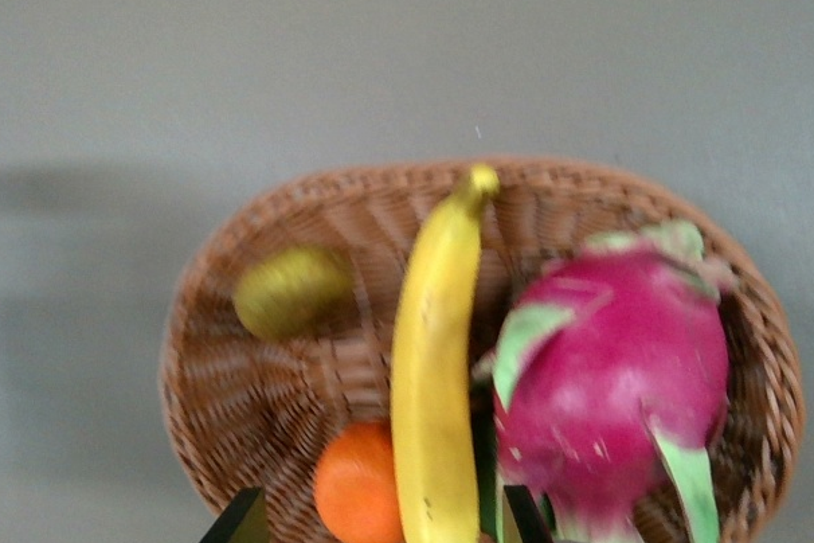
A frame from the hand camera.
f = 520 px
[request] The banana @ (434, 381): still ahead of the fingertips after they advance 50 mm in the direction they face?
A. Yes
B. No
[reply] A
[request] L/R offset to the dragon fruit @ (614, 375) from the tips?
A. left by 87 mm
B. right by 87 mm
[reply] B
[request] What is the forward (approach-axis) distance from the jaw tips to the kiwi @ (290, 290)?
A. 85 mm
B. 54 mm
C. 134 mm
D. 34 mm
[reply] C
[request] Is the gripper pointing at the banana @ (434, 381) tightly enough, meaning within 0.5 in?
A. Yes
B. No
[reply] B
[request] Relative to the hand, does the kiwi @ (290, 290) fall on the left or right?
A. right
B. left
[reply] B
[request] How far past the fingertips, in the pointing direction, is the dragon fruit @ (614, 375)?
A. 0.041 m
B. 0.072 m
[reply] A
